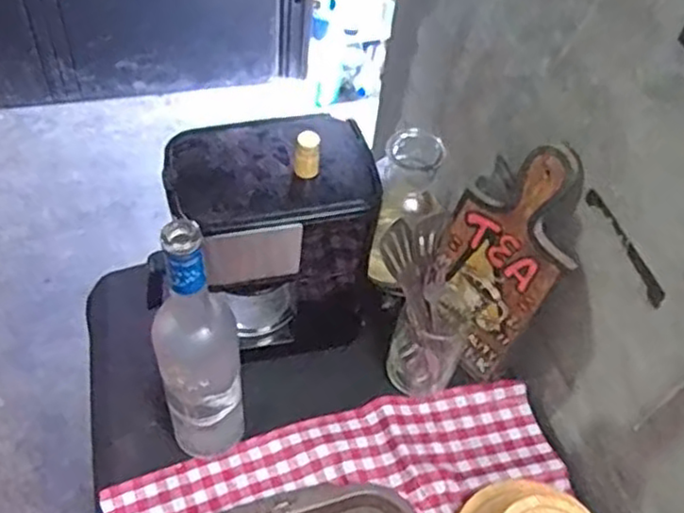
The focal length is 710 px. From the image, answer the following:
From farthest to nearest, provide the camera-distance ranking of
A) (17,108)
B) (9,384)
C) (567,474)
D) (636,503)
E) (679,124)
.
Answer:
(17,108) > (9,384) > (567,474) > (636,503) > (679,124)

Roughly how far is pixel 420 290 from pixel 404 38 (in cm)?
49.1

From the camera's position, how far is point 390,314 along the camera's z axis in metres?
0.90

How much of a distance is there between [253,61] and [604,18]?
1865mm

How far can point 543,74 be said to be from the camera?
2.354ft

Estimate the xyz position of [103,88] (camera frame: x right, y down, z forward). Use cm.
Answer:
(-75.8, -53.5, 221.3)

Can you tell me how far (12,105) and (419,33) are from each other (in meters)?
1.66

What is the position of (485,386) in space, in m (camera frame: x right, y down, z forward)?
(0.167, 0.151, 0.839)

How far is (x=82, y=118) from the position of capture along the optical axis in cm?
217.0

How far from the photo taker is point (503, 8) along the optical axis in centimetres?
77.9

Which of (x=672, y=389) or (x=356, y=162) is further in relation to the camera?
(x=356, y=162)

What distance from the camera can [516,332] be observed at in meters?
0.79

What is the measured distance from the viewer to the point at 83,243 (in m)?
1.88

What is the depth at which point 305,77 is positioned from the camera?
251.6 cm

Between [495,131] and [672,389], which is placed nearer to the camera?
[672,389]

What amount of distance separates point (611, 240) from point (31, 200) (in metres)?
1.69

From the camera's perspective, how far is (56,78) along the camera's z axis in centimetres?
217.6

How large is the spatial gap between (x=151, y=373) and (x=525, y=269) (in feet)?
1.43

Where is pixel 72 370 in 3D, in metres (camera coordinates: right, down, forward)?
(-0.609, 0.257, 1.570)

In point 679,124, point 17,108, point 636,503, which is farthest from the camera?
point 17,108

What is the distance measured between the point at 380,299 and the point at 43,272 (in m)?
1.24

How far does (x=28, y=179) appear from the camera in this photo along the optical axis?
6.480 ft
